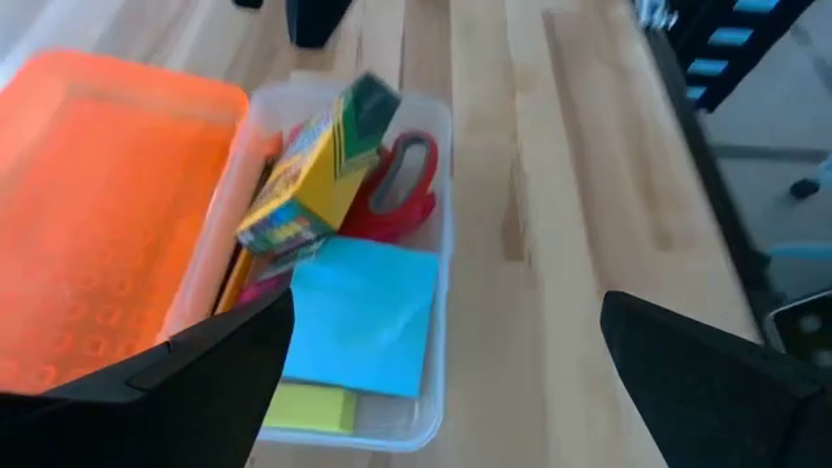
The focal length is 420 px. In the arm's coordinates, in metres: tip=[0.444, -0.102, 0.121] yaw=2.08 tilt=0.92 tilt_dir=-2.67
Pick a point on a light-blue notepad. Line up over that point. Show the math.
Light-blue notepad: at (364, 312)
Going straight down, the gripper lands at: (426, 409)
Offset right in the picture: about -0.033 m
Offset up in the picture: about 0.044 m
Picture right, in the arm's axes = (cos(yaw), sin(yaw)) = (cos(2.08), sin(2.08)) = (-0.487, 0.873)
Picture up, in the arm's axes = (-sin(yaw), cos(yaw)) = (-0.873, -0.487)
Move = offset right * picture right + offset up * picture up = -0.033 * (-0.487, 0.873) + 0.044 * (-0.873, -0.487) = (-0.022, -0.050) m
Target = tip + move = (0.444, -0.102) + (-0.022, -0.050) = (0.422, -0.152) m
Length of the move = sqrt((-0.022)^2 + (-0.050)^2) = 0.055 m
Lined up before moving (within 0.02 m)? 0.055 >= 0.02, so no
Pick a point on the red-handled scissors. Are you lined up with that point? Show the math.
Red-handled scissors: at (401, 182)
Going straight down, the gripper lands at: (426, 409)
Offset right in the picture: about -0.017 m
Offset up in the picture: about 0.126 m
Picture right, in the arm's axes = (cos(yaw), sin(yaw)) = (cos(2.08), sin(2.08)) = (-0.487, 0.873)
Picture up, in the arm's axes = (-sin(yaw), cos(yaw)) = (-0.873, -0.487)
Move = offset right * picture right + offset up * picture up = -0.017 * (-0.487, 0.873) + 0.126 * (-0.873, -0.487) = (-0.102, -0.076) m
Target = tip + move = (0.444, -0.102) + (-0.102, -0.076) = (0.342, -0.178) m
Length of the move = sqrt((-0.102)^2 + (-0.076)^2) = 0.127 m
Lined up (within 0.02 m)? 0.127 >= 0.02, so no
